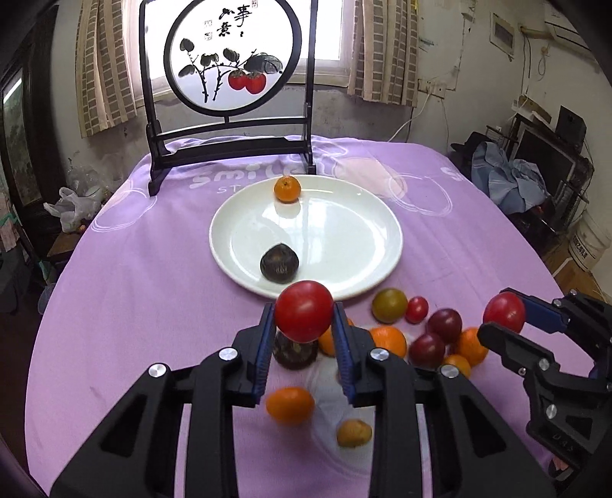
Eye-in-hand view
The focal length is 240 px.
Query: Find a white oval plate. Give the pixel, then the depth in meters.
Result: x=382, y=230, 0.324 metres
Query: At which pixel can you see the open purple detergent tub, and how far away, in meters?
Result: There isn't an open purple detergent tub in this view.
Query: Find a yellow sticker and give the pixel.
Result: I don't see the yellow sticker anywhere in the frame.
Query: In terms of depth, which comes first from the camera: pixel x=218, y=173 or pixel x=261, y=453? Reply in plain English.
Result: Pretty sure it's pixel x=261, y=453.
